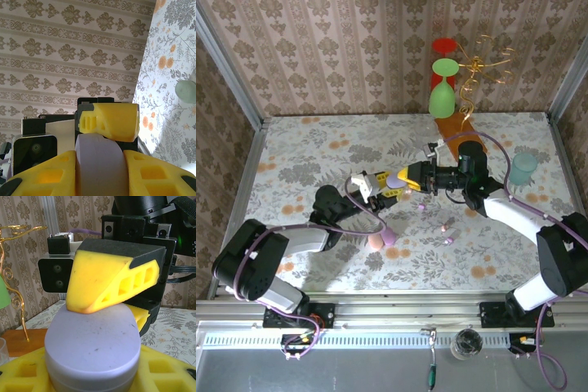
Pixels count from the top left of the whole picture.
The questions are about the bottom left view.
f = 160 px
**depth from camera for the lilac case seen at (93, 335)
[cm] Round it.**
7

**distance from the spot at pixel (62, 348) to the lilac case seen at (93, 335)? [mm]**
14

